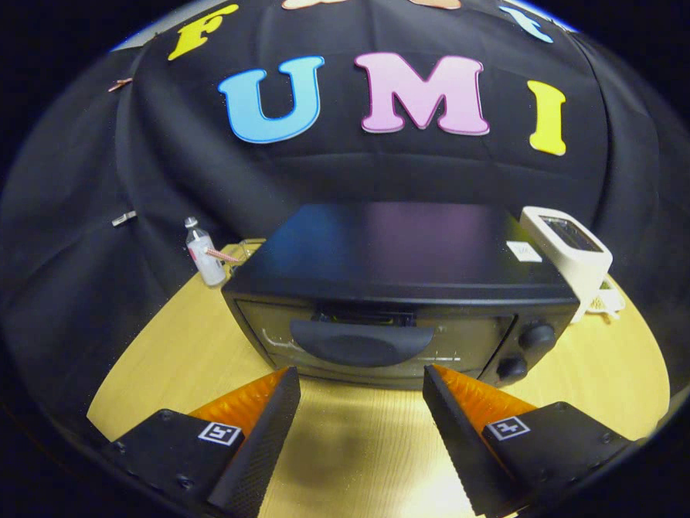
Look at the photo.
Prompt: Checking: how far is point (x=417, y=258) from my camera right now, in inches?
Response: 8.8

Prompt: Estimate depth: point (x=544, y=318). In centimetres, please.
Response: 15.7

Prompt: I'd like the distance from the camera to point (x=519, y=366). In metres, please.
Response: 0.188

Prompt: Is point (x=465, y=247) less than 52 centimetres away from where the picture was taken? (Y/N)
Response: Y

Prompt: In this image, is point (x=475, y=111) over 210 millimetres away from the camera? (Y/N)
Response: Y

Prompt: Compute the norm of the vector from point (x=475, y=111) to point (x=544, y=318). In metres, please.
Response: 0.669

